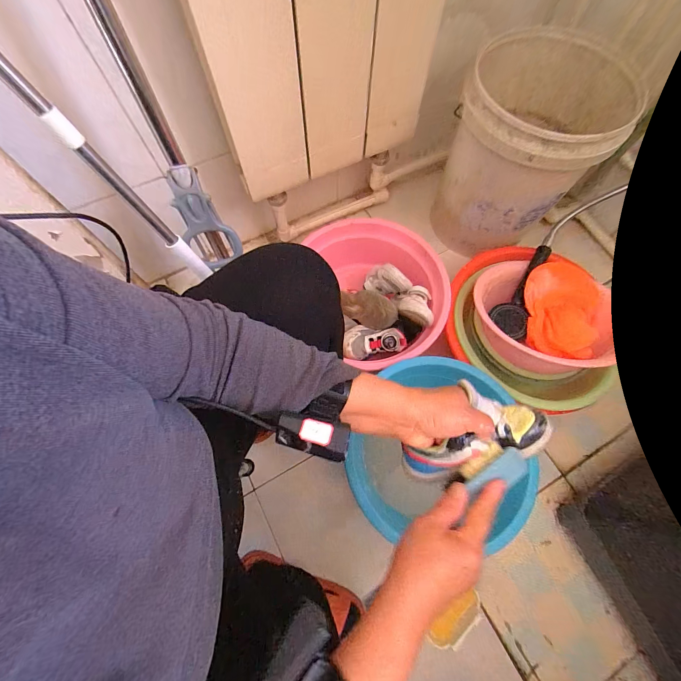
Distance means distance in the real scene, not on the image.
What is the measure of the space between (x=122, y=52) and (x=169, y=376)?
16.01 inches

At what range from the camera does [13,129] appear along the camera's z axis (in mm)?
459

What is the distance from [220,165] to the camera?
2.141 ft

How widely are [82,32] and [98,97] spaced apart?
78mm

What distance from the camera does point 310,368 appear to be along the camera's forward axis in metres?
0.31

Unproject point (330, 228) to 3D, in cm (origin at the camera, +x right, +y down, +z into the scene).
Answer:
(-2.5, -28.1, 77.7)

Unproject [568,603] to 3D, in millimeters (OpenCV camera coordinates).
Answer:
(435, 502, 593)

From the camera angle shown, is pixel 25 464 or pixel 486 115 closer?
pixel 25 464

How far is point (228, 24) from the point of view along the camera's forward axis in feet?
1.90

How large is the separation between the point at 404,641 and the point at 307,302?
1.132 ft

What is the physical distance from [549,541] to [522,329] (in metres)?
0.44

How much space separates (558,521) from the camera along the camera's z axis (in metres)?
0.65

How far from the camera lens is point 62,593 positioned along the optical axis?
157 millimetres

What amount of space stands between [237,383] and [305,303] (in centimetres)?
16.1

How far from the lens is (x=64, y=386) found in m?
0.17

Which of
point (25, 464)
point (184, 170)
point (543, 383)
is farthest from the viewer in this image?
point (543, 383)

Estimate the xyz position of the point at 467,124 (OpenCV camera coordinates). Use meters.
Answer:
(0.252, -0.430, 0.619)

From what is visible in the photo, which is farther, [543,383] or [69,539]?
[543,383]

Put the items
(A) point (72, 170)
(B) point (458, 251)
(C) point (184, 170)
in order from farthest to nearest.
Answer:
(B) point (458, 251) → (A) point (72, 170) → (C) point (184, 170)

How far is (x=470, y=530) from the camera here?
0.947 ft

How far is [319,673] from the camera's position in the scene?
0.24 metres

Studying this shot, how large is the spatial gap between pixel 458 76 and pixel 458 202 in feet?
1.20

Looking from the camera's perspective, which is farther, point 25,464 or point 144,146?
point 144,146
